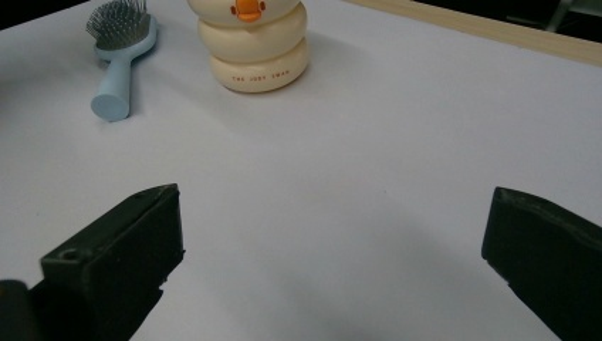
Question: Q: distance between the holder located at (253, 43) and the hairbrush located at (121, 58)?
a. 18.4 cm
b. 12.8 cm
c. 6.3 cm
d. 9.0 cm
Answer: a

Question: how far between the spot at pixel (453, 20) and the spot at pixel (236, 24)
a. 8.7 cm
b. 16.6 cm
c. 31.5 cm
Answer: c

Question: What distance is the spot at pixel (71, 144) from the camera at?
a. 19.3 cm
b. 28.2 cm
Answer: b

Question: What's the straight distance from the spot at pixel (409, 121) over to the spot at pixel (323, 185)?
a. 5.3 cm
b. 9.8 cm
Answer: b

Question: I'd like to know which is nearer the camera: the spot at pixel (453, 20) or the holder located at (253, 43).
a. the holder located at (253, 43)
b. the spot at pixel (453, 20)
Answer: a

